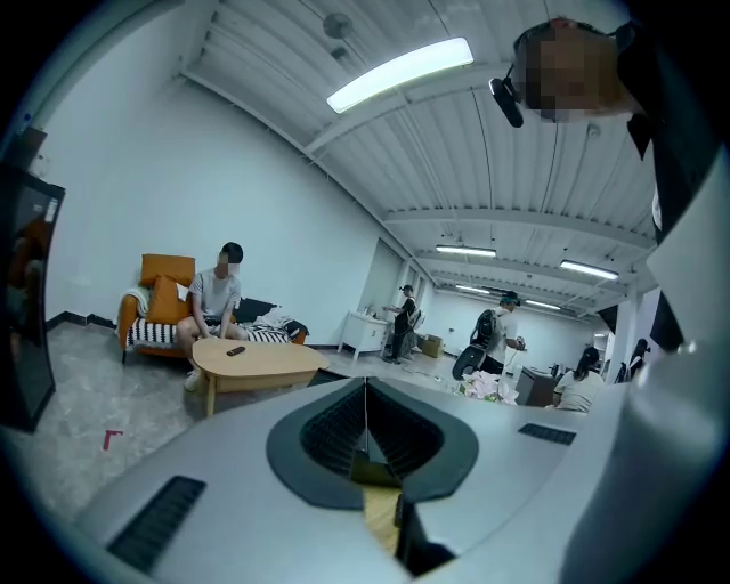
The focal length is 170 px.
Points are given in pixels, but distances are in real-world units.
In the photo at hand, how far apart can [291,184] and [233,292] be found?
1.624 m

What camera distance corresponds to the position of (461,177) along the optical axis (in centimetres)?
180.1

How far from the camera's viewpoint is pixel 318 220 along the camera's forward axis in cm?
245.1

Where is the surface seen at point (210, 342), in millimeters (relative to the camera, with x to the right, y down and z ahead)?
(-1005, 317, 895)

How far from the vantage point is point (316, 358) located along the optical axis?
1.370 metres

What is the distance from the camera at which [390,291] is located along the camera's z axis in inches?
177.43

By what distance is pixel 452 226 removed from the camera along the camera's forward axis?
2978 mm

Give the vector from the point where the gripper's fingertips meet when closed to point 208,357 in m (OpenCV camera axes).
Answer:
(-0.880, 0.301, 0.635)

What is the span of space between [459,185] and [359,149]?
4.663 feet

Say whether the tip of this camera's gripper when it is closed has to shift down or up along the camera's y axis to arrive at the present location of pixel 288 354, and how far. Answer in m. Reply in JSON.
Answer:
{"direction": "down", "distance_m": 0.417}

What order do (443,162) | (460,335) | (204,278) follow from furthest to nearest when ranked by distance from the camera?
(460,335) > (443,162) > (204,278)

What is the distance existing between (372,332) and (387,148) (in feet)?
9.689

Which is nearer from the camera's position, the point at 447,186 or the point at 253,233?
the point at 253,233

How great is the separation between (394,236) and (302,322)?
8.965ft

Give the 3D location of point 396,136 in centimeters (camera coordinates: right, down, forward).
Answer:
(37.8, -180.9, 153.7)

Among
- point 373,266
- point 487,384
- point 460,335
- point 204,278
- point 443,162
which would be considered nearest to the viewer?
point 487,384

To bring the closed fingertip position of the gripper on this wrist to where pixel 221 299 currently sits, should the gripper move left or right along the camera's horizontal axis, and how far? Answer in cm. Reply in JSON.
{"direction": "left", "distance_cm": 124.0}

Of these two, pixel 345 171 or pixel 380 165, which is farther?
pixel 345 171

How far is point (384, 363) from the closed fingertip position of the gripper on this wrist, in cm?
349.6

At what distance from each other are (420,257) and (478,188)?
271.2 cm

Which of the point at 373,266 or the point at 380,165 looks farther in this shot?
the point at 373,266

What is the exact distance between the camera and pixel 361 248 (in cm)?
326.7

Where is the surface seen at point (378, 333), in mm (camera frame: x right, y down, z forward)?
(300, 785, 3417)

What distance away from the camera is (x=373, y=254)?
360.7 cm

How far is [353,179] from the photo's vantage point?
2501 millimetres

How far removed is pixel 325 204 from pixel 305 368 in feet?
7.745

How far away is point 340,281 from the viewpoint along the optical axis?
3.029m
